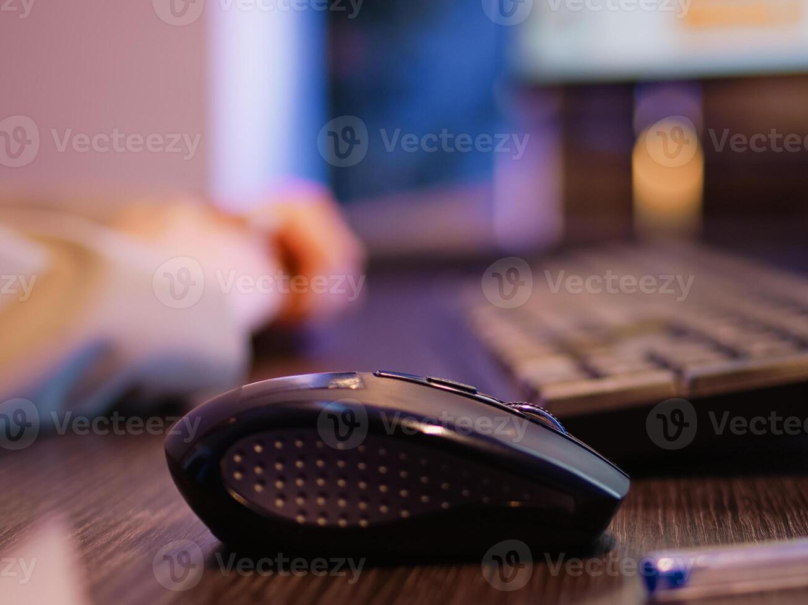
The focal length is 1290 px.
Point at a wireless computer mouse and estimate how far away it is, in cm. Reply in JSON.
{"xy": [385, 468], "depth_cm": 27.7}
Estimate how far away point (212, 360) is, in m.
0.384
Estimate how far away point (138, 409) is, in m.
0.393
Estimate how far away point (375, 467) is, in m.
0.277
